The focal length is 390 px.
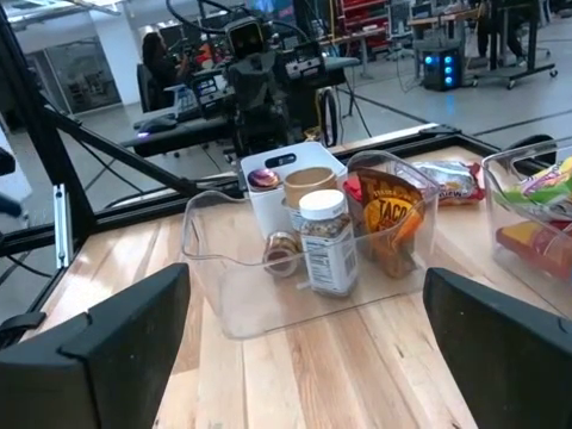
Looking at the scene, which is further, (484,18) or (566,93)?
(484,18)

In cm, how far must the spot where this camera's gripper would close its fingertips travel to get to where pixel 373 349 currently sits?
26.8

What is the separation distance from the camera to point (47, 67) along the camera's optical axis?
4537 millimetres

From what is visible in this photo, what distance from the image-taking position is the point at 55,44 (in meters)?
4.54

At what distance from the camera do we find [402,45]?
16.598 ft

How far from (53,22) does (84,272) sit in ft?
17.09

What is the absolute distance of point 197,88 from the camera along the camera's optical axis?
54.0 cm

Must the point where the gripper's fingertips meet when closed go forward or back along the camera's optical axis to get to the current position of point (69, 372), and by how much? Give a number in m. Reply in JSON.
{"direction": "back", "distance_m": 0.056}

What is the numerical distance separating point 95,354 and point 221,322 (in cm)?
34.5

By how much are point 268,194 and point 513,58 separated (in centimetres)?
535.2

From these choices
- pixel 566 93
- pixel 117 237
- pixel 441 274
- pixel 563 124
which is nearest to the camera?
pixel 441 274

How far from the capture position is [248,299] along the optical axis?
0.37m

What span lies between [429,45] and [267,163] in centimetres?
464.3

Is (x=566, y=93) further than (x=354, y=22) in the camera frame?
No

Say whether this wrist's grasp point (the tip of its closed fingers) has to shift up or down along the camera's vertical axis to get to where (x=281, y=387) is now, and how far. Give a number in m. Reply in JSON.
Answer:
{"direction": "down", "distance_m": 0.129}

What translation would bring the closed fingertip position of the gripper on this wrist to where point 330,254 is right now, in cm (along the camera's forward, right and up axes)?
(25.3, 3.4, -1.8)

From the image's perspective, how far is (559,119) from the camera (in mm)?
3222

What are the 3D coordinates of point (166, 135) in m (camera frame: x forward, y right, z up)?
(1.197, -0.376, 0.248)

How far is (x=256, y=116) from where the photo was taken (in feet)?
2.18

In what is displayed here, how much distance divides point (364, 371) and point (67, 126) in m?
0.63

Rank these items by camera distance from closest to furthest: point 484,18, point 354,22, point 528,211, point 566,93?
point 528,211
point 566,93
point 484,18
point 354,22

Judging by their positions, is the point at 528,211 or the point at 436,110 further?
the point at 436,110

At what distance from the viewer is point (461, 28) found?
4.56m

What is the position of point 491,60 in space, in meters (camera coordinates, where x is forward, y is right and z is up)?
(4.682, 2.459, 1.849)

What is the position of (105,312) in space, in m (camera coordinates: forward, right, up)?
(0.073, -0.035, -0.019)

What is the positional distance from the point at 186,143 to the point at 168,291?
3.894 feet

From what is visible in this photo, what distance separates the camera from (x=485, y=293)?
0.09m
